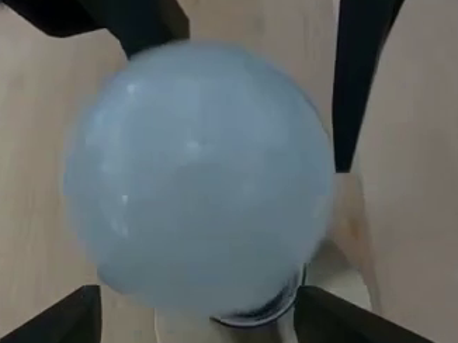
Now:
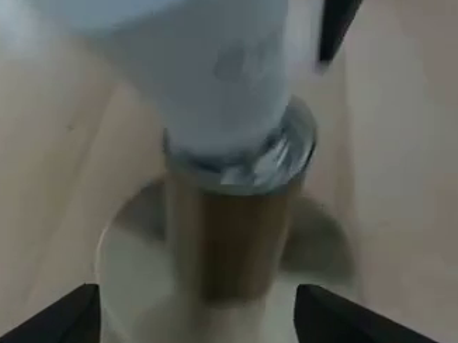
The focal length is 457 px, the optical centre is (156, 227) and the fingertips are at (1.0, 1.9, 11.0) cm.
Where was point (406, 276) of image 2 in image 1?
[420, 286]
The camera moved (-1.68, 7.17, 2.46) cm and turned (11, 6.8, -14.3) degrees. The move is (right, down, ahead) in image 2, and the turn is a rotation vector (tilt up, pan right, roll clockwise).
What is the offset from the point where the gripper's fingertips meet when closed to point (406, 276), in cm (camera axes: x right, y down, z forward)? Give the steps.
Match in image 1: (420, 286)
Lens distortion: small
With the camera's turn undone = (420, 286) rotated by (-11, -6.8, 14.3) degrees = (332, 430)
Disparity in y = 430 - 276 = 154 px
Pixels from centre = 430 - 227 = 203 px
Depth = (focal length × move down - pixels from centre × move ahead) / disparity = (457 × 7.17 - 203 × 2.46) / 154 = (3276.69 - 499.38) / 154 = 2777.31 / 154 = 18.0 cm
Right of the camera = (x - centre x) × depth / focal length = (406 - 156) × 18.0 / 457 = 9.8 cm
Down from the camera = (y - centre y) × depth / focal length = (276 - 227) × 18.0 / 457 = 1.9 cm
Offset = (right, down, depth) - fingertips = (9.8, 1.9, 18.0) - (1.0, 1.9, 11.0) = (8.8, 0.0, 7.0) cm
Between the fingers? no
